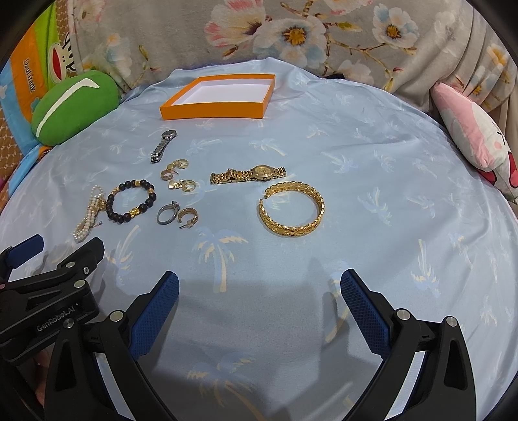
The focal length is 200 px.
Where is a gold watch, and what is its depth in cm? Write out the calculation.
Pixel: (261, 173)
Edges: (210, 176), (285, 171)
Apparent size = sqrt((285 - 210)**2 + (176 - 171)**2) = 75 px
Physical size ~ 7.8 cm
Distance = focal length * physical size / apparent size = 200 * 7.8 / 75 = 20.8 cm
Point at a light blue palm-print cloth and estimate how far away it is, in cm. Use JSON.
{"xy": [261, 338], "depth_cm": 10.5}
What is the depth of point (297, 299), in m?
0.122
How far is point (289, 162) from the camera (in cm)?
22.4
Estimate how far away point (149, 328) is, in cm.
6.9
